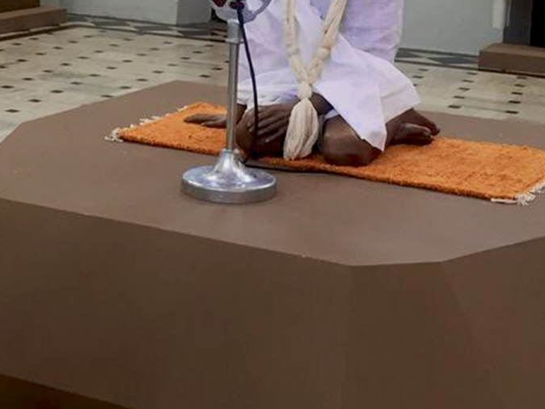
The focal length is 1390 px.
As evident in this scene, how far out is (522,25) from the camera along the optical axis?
39.3 ft

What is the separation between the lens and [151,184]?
4216 mm

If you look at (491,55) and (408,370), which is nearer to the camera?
(408,370)

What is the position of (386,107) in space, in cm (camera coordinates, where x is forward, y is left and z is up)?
(467, -37, 32)

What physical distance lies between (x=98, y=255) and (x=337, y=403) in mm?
829

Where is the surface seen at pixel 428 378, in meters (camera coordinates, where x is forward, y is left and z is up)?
(3.42, -0.37, -0.42)

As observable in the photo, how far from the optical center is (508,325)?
357cm

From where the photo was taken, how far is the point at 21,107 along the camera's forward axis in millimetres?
8916

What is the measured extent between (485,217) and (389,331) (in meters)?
0.68

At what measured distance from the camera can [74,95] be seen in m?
9.43

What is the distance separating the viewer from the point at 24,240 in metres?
3.89

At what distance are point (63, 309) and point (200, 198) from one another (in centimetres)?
58

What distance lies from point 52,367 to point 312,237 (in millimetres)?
776

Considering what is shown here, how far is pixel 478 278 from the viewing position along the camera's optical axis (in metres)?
3.59

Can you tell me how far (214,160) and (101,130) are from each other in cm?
59

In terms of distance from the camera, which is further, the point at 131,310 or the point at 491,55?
the point at 491,55

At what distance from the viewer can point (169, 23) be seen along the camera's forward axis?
13.4 m

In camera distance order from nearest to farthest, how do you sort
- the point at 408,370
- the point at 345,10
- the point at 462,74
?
the point at 408,370
the point at 345,10
the point at 462,74

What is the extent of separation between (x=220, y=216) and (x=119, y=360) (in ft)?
1.73

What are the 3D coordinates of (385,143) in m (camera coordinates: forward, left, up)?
(4.78, -0.38, 0.21)

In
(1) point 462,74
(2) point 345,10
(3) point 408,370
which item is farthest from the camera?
(1) point 462,74

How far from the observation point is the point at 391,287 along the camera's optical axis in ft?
11.5

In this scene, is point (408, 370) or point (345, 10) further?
point (345, 10)
